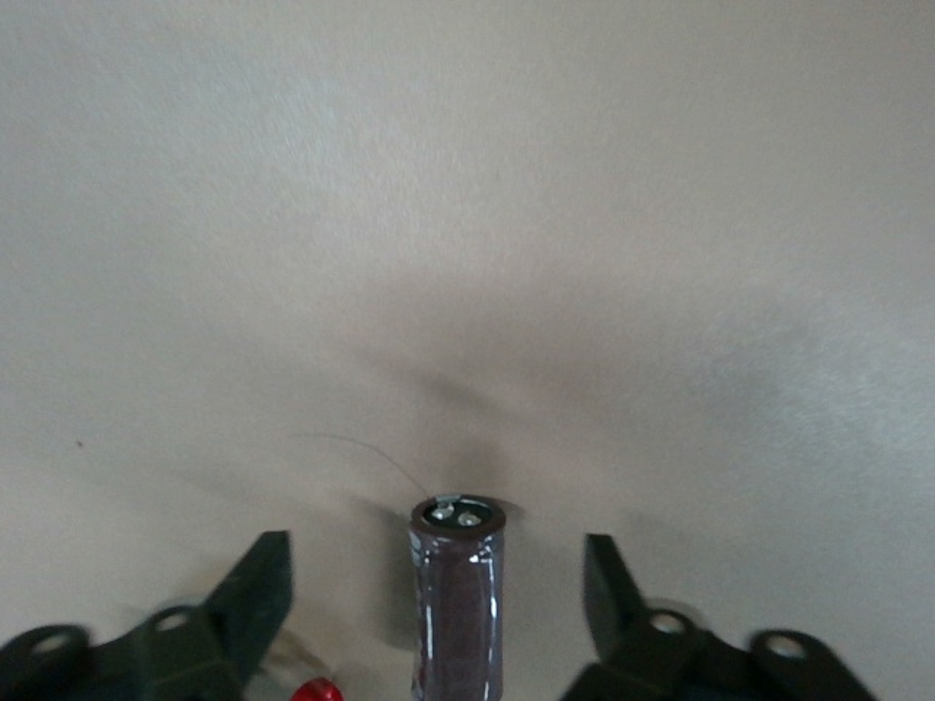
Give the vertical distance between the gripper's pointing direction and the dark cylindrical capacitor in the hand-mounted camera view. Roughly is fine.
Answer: 0.01 m down
